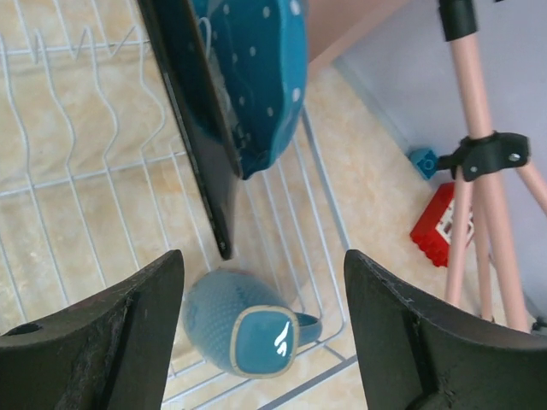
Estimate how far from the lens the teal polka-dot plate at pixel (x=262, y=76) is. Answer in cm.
Estimated at 25.1 cm.
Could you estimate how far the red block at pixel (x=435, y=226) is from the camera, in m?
About 0.462 m from the camera.
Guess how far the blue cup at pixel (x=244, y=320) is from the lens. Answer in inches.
Maybe 9.7 in.
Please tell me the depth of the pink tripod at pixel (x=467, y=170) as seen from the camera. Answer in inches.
Somewhere near 12.0 in.
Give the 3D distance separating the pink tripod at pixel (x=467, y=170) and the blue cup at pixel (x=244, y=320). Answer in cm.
It comes to 21.8 cm.
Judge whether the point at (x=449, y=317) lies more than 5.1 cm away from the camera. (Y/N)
Y
